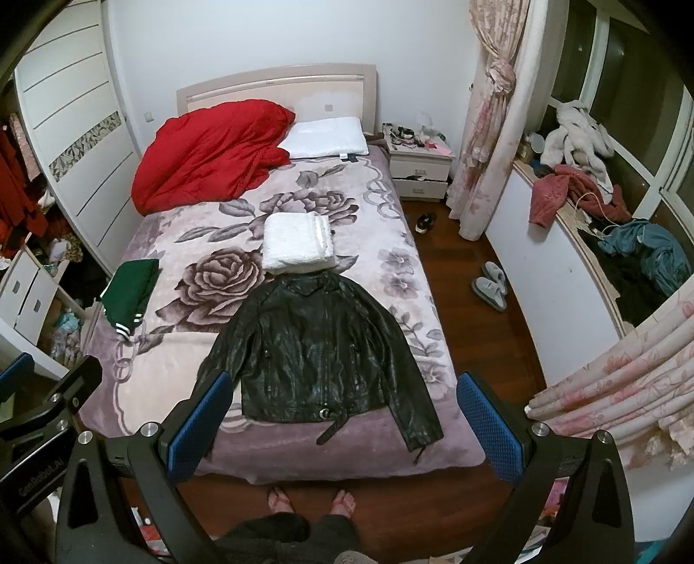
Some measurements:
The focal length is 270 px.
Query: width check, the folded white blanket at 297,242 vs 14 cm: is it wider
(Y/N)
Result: Y
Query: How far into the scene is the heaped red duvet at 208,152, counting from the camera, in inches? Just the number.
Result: 50.8
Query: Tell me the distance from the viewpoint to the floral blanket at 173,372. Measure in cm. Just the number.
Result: 78.5
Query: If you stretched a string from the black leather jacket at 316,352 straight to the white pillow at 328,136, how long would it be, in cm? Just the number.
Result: 147.6
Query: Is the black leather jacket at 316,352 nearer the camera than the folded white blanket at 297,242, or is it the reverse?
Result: black leather jacket
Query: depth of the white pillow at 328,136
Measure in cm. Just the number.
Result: 158.6
